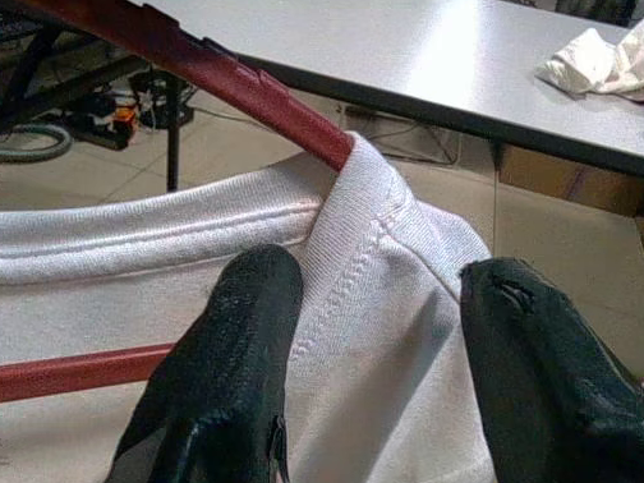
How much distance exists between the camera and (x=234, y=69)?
102 mm

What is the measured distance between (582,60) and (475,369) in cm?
60.3

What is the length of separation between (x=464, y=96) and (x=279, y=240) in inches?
17.89

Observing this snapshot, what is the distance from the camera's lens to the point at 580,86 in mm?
566

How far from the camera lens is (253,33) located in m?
0.554

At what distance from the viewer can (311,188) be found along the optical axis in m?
0.116

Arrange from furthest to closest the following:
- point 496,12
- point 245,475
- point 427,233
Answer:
1. point 496,12
2. point 427,233
3. point 245,475

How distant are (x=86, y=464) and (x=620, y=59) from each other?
2.207 feet

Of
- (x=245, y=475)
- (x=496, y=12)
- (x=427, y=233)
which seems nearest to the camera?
(x=245, y=475)

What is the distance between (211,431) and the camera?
0.195 feet

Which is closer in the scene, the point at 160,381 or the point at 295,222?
the point at 160,381

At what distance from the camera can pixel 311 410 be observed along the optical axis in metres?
0.119

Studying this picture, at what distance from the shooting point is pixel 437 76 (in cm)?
55.1

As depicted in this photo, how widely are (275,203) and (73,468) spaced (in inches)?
3.36

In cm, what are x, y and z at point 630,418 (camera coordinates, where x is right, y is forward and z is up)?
(3.5, 5.7, -2.0)

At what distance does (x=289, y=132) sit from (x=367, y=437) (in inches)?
2.88

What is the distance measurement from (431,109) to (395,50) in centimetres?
13.9

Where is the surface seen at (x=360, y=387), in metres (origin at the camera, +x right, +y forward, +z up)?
(0.009, 0.119, -0.034)

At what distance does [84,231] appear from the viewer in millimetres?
117

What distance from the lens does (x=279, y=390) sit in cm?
7.7

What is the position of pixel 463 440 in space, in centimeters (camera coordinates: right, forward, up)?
(3.4, 12.5, -4.8)

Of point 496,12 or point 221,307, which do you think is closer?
point 221,307

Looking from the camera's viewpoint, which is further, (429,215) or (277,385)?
(429,215)
